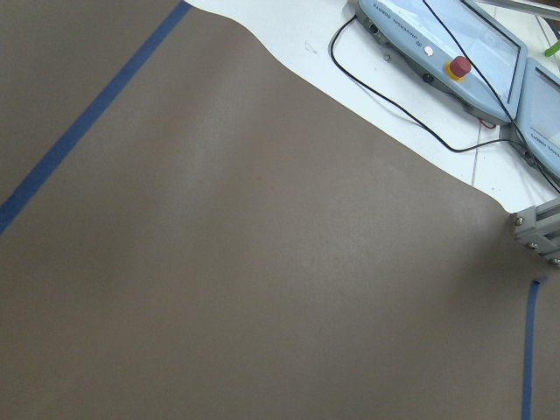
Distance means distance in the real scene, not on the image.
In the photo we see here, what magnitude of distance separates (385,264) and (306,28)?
0.384m

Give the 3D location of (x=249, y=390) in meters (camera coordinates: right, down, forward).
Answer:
(-0.019, 0.109, 0.248)

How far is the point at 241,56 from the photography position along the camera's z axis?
13.71 inches

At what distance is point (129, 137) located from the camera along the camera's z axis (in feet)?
0.917

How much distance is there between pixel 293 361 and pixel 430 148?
41.0 cm

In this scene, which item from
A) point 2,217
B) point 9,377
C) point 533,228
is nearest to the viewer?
point 9,377

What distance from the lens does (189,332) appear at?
0.247 meters

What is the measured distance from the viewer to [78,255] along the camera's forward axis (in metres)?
0.238

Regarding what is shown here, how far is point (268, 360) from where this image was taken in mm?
260

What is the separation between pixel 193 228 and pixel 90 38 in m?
0.162

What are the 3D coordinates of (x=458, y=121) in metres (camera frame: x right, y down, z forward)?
(0.272, -0.139, 0.619)

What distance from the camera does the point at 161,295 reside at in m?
0.249

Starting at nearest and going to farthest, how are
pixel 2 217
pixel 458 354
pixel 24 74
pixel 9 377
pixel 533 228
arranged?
pixel 9 377
pixel 2 217
pixel 24 74
pixel 458 354
pixel 533 228

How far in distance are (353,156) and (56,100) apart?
0.231 metres

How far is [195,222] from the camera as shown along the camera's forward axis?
276 mm

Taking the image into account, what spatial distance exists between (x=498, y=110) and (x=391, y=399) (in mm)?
511

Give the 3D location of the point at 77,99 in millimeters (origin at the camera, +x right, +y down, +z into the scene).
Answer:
(-137, -76, 275)

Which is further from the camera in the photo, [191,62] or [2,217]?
[191,62]

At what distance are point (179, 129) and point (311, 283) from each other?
148 mm

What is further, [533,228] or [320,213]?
[533,228]

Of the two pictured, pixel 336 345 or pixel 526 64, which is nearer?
pixel 336 345

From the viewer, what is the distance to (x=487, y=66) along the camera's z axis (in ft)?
2.169

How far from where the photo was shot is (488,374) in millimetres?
326
